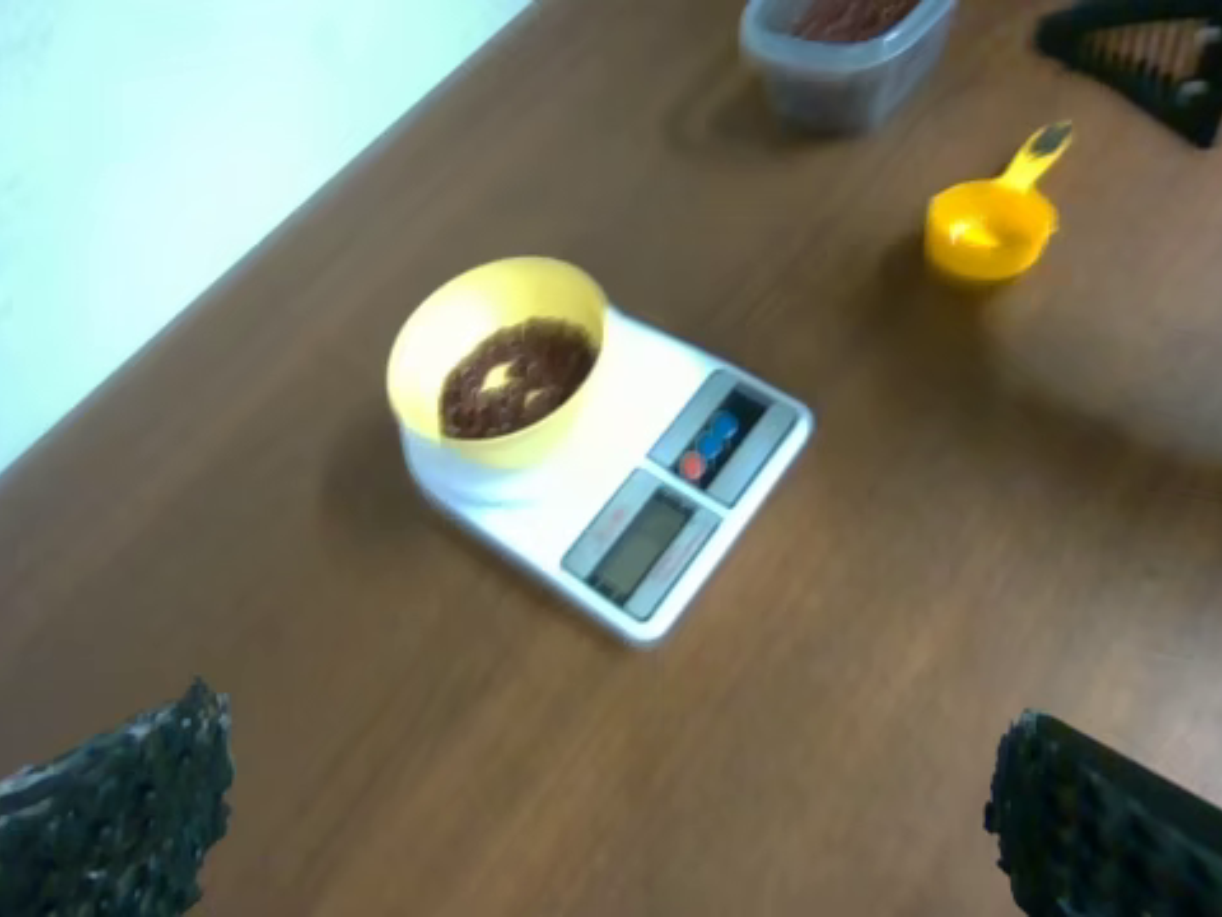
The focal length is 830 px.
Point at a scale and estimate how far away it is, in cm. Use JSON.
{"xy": [619, 520], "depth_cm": 42.4}
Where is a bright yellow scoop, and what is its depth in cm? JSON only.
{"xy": [994, 217], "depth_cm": 48.5}
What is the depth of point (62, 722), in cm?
46.5
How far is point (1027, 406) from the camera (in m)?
0.431
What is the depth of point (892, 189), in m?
0.537
